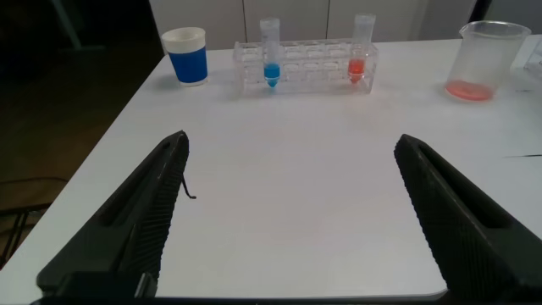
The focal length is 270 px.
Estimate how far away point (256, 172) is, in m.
0.349
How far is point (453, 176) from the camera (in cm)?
8.9
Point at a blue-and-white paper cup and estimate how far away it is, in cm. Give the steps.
Location: (183, 39)
Opposite edges: (182, 28), (186, 85)
Apparent size = sqrt((186 - 182)**2 + (85 - 28)**2) = 57 px
Real size ~ 10.5 cm
Depth = focal length * real size / apparent size = 270 * 10.5 / 57 = 49.7 cm
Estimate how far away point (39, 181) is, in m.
1.477
